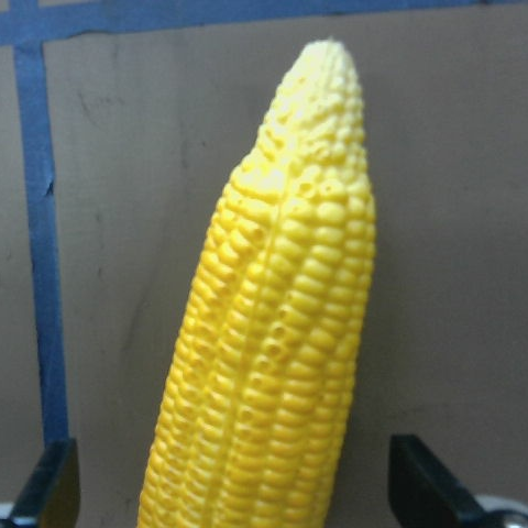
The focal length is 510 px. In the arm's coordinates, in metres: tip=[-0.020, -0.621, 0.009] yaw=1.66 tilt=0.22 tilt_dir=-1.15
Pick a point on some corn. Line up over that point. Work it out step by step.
Corn: pixel (251, 428)
Where the gripper would land: (232, 437)
Gap right in the picture ~ 0.009 m
Gap up in the picture ~ 0.027 m
Picture right, in the arm's axes = (cos(yaw), sin(yaw)) = (cos(1.66), sin(1.66)) = (-0.089, 0.996)
Picture up, in the arm's axes = (-sin(yaw), cos(yaw)) = (-0.996, -0.089)
Move = gap right * picture right + gap up * picture up = 0.009 * (-0.089, 0.996) + 0.027 * (-0.996, -0.089) = (-0.028, 0.007) m
Goal = tip + move = (-0.020, -0.621) + (-0.028, 0.007) = (-0.048, -0.614) m
Distance to move = sqrt((-0.028)**2 + 0.007**2) = 0.029 m
Lined up before moving (within 0.02 m)? 0.029 >= 0.02, so no
